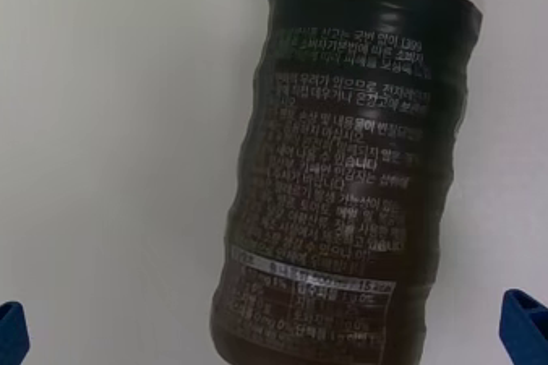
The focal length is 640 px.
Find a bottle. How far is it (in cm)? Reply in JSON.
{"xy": [346, 182], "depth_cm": 17.8}
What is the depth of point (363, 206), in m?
0.178
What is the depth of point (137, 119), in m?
0.259
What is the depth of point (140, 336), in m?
0.254
